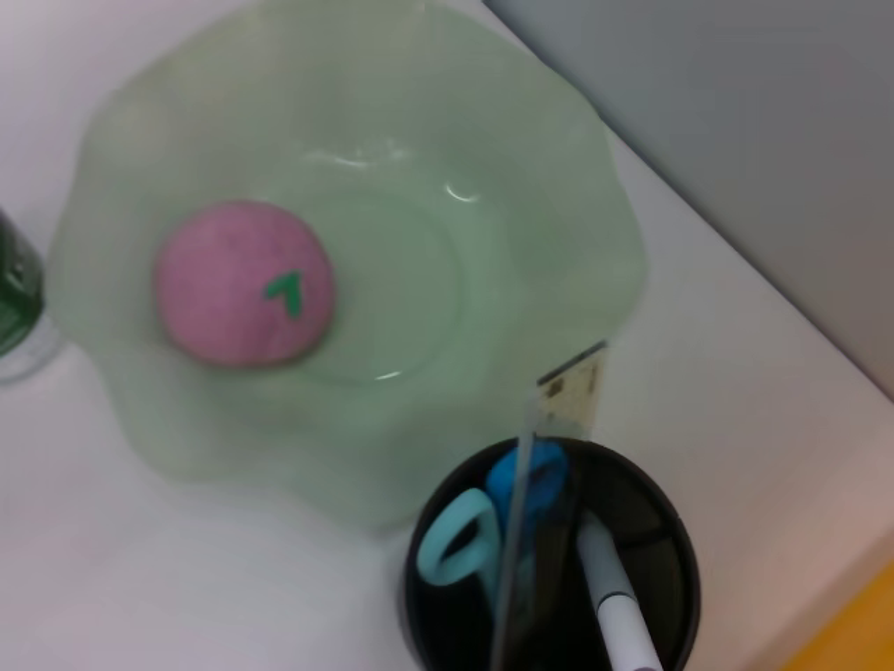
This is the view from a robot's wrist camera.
Query: Looking at the peach, how wide is it? In cm, please. No need to be exact. Just the number.
Result: 7
Query: What is the depth value of the fruit plate? In cm, please. No need to be exact. Just the number.
Result: 37
Query: Camera-to-scissors range? In cm, please. No need to be exact. Just the number.
Result: 23
Query: Depth check: which is nearer the camera, the pen holder or the peach?
Result: pen holder
